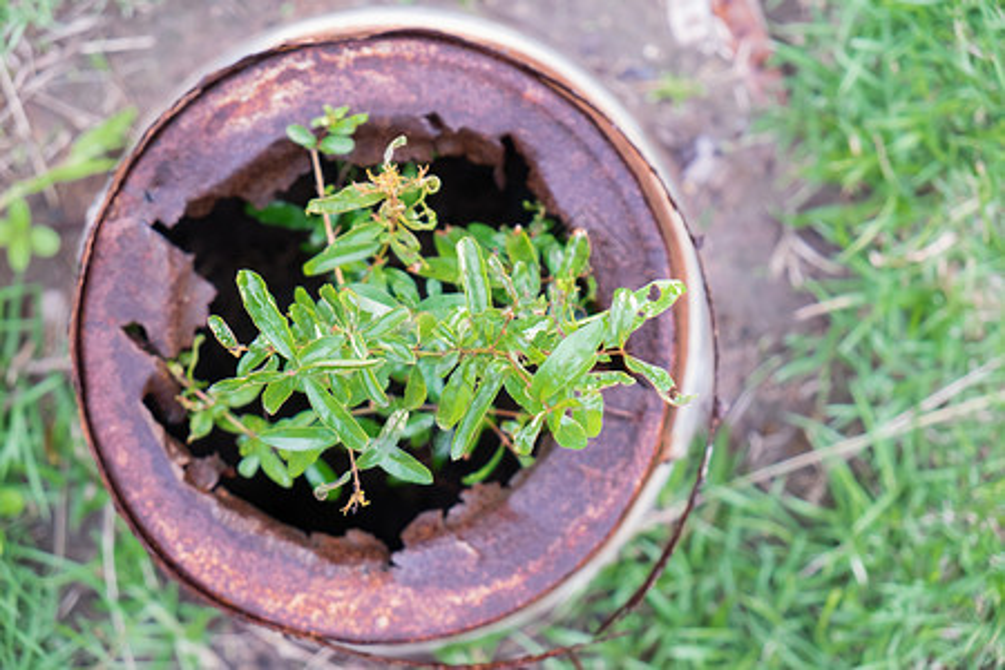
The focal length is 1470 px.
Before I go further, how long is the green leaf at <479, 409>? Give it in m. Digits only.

0.042

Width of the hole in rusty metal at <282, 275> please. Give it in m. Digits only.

0.206

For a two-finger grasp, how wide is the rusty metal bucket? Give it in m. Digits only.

0.281

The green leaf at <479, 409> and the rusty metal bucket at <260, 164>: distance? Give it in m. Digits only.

0.162

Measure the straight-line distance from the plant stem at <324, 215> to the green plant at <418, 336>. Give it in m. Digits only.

0.103

